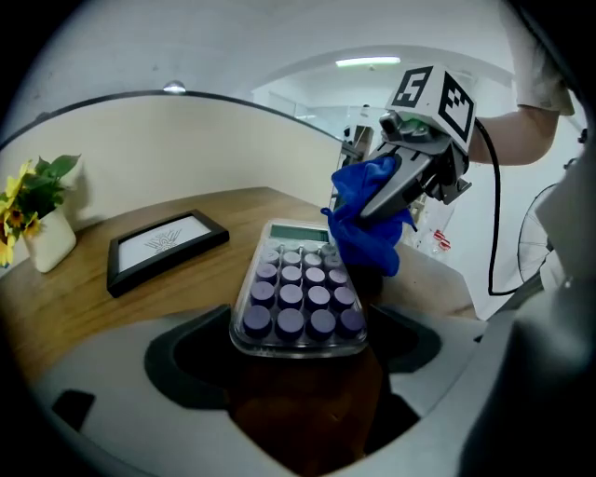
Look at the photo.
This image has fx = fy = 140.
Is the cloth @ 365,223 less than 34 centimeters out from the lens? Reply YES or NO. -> YES
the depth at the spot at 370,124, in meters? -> 2.313 meters from the camera.
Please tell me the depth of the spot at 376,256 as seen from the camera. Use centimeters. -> Roughly 13.9 centimeters.
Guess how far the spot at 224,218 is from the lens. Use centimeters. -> The camera is 23.7 centimeters from the spot at 224,218.
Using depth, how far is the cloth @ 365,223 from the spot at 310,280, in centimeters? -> 9.0 centimeters
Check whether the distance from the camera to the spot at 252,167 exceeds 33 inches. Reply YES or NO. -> NO
